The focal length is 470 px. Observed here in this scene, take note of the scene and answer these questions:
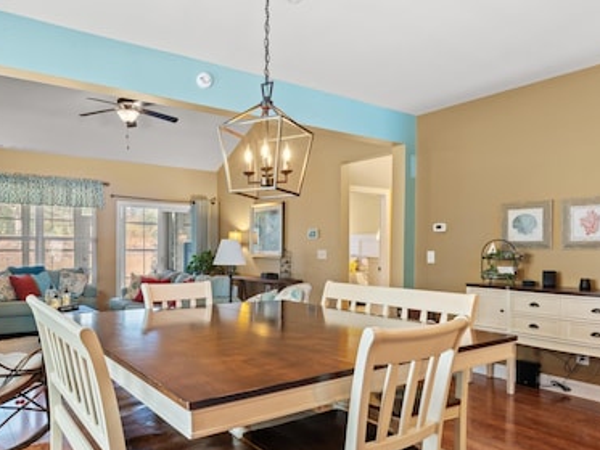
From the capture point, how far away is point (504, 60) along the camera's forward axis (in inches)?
146

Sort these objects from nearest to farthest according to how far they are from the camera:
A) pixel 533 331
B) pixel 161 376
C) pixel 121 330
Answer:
pixel 161 376 → pixel 121 330 → pixel 533 331

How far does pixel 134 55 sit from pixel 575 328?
3.61m

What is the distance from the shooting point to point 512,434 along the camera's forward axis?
9.77ft

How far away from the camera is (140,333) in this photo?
1.70m

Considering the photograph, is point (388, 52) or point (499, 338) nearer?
point (499, 338)

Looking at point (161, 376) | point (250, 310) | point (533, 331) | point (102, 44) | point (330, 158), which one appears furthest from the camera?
point (330, 158)

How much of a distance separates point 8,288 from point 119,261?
1936 millimetres

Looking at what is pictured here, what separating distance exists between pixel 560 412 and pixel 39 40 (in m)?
4.23

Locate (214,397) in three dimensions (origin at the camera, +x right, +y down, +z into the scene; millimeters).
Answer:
(-198, 396, 1022)

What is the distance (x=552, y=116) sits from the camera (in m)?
4.12

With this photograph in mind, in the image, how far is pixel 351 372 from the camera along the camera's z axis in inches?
51.2

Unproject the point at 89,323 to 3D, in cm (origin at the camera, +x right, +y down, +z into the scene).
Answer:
(-91, 43, 188)

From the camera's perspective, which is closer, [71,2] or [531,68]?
[71,2]

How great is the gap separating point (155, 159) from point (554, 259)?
587cm

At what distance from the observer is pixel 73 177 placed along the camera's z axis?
688cm

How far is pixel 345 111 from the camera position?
4402mm

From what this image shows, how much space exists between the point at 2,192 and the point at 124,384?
6.21m

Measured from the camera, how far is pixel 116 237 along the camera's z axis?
730cm

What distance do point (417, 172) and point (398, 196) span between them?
1.00ft

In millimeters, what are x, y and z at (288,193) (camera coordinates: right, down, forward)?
(-63, -135, 2098)

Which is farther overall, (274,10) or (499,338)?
(274,10)

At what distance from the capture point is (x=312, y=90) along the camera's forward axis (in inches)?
163
